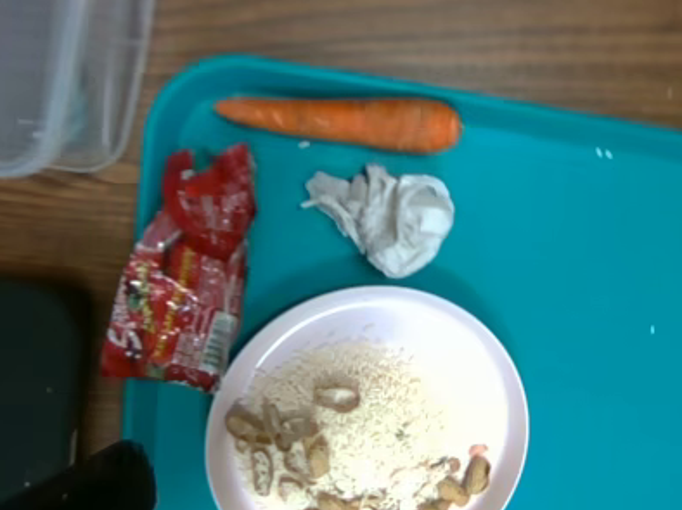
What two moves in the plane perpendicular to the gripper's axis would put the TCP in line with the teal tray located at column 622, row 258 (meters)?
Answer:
0.129 right, 0.077 down
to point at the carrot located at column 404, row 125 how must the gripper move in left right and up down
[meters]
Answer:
0.009 left, 0.013 up
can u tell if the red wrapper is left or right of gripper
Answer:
left
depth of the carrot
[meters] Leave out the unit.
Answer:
0.295
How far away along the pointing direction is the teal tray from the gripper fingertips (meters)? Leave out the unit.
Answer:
0.258
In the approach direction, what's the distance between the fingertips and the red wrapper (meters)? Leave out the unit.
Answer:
0.185
